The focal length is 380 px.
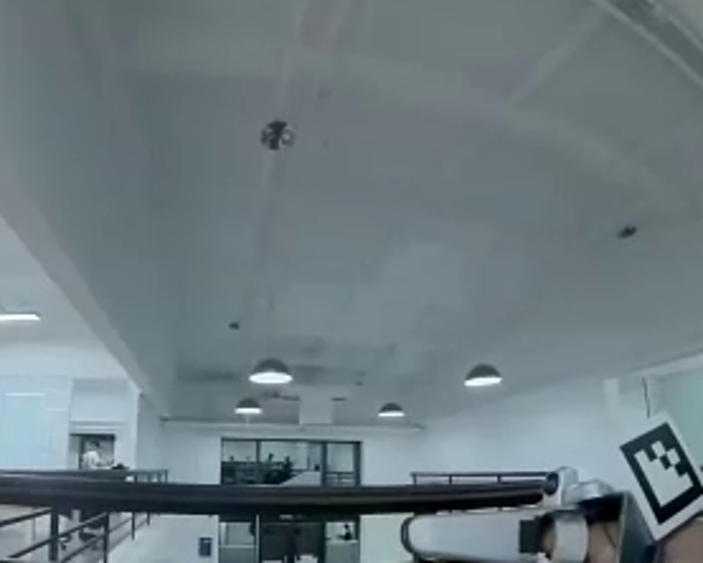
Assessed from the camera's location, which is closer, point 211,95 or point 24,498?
point 24,498

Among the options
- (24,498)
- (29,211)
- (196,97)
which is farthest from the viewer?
(196,97)

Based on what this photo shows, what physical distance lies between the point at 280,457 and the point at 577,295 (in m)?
5.748

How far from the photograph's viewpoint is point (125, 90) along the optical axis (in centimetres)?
245.2

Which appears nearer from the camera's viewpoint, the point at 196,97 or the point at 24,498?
the point at 24,498

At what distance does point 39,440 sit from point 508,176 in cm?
648.8

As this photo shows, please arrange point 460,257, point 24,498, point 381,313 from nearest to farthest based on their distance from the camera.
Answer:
point 24,498 → point 460,257 → point 381,313

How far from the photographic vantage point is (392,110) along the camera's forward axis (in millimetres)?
3180

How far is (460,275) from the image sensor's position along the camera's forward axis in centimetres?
528.4

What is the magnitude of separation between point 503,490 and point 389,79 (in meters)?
2.797

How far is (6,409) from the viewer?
374.1 cm

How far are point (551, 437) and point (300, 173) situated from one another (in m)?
5.347

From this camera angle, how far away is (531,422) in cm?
614.2

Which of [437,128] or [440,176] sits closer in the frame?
[437,128]

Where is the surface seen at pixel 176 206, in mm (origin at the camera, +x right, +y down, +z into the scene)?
(-1646, -812, 3625)

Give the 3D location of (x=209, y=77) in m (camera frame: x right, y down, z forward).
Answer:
(-0.895, -1.500, 2.634)

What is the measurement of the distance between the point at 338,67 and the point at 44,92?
1.952m

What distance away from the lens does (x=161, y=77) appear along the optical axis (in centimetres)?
252.0

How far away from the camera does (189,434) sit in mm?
6327

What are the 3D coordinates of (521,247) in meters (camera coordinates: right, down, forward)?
(2.017, -0.466, 4.832)

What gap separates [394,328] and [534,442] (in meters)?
2.933

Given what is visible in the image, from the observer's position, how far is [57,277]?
192.7 cm

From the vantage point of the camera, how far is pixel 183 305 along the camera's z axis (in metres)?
5.083
